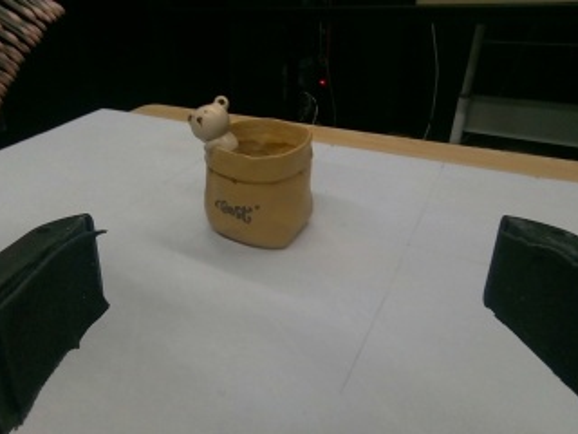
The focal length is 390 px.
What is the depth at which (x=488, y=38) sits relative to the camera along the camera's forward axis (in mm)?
1468

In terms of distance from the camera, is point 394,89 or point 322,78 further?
point 322,78

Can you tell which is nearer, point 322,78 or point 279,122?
point 279,122

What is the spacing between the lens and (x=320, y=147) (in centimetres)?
45.2

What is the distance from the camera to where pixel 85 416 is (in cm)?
18.6

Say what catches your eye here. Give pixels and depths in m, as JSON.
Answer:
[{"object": "tan pot", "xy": [262, 187], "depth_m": 0.263}]

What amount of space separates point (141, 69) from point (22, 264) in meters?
1.611

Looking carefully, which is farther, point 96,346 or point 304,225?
point 304,225

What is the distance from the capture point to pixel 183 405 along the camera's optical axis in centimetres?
19.1

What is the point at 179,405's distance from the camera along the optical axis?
0.191 meters

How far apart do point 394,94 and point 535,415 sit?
165.7 cm

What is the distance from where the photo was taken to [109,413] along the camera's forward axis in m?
0.188

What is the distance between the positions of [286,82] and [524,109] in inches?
37.53

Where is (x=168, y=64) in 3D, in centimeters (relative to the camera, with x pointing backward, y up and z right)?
(-145.6, 58.0, -45.7)

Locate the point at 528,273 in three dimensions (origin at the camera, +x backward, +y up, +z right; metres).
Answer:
(-0.083, -0.012, 0.048)

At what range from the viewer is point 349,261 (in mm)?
282

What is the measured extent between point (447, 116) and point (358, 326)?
5.272 feet

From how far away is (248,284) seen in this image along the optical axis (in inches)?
10.36
